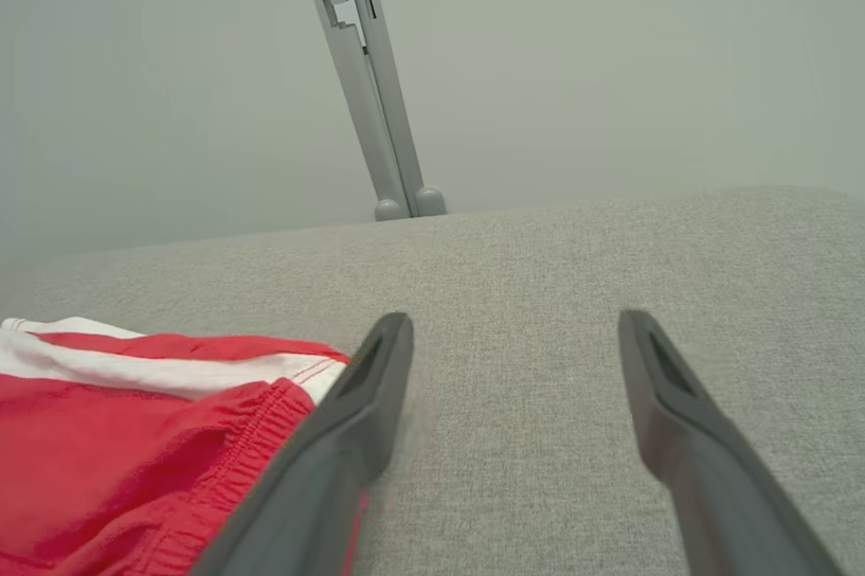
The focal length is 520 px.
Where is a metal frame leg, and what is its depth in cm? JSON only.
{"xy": [360, 54], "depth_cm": 61.6}
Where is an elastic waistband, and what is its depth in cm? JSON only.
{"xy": [233, 447], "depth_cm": 20.9}
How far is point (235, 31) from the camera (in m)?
0.594
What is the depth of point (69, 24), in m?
0.587
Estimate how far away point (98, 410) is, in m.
0.253
